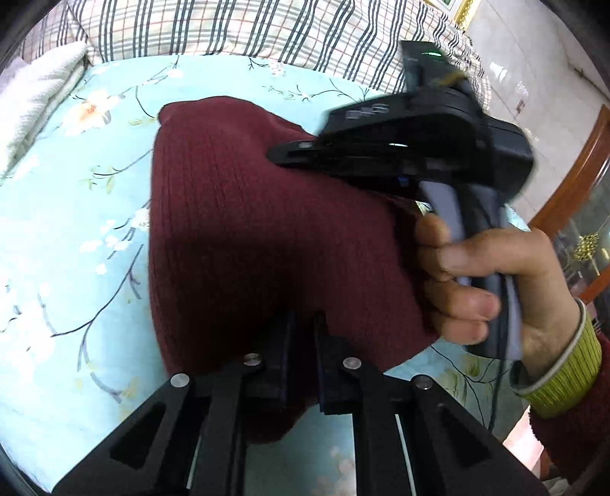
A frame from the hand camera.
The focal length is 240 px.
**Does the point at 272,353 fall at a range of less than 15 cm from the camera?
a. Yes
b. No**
a

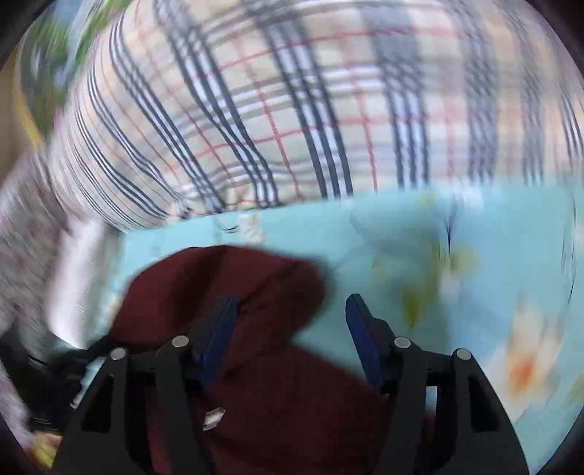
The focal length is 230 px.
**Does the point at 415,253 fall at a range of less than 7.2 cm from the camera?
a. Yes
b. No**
b

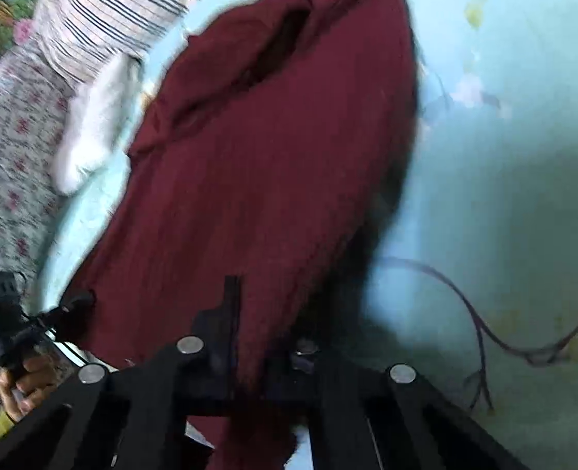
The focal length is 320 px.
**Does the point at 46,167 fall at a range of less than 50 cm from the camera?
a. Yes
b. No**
b

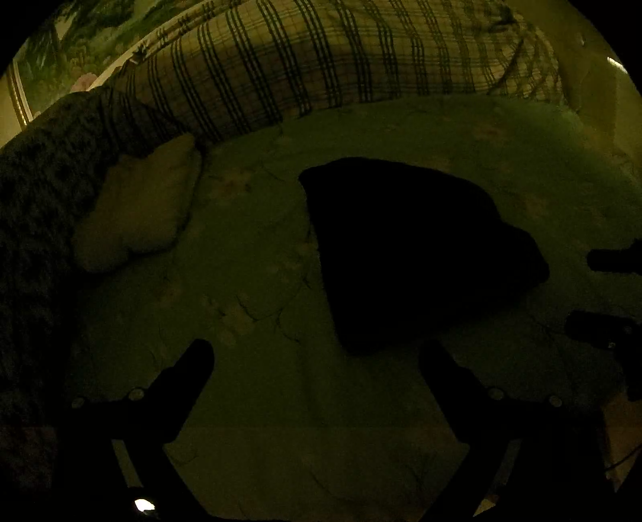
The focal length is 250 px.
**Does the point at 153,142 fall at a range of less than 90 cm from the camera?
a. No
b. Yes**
b

